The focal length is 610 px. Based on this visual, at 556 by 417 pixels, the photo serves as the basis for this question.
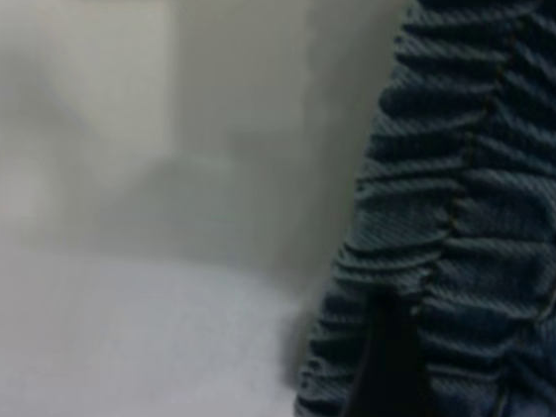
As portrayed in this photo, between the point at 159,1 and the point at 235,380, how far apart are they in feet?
0.34

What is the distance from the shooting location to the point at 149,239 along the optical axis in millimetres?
153

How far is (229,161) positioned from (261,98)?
18mm

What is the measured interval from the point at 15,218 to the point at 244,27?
2.75 inches

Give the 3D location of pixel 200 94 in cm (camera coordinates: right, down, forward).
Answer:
(-1.8, -2.7, 14.2)

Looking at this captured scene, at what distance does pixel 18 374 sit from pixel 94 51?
3.39 inches

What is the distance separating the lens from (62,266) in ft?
0.50

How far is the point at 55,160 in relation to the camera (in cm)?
14.3

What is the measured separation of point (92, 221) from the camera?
14.9 centimetres

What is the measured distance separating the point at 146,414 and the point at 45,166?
0.07 m

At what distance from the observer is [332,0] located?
0.14 metres

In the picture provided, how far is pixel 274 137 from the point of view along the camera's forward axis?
14.8 centimetres

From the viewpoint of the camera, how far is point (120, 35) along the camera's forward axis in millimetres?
135

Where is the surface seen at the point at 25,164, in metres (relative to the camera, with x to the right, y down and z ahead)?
(-0.058, -0.010, 0.142)

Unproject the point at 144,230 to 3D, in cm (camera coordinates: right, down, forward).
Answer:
(-3.3, 0.5, 15.2)

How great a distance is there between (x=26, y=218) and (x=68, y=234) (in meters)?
0.01

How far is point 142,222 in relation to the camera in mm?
152

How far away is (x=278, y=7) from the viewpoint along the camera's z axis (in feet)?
0.45
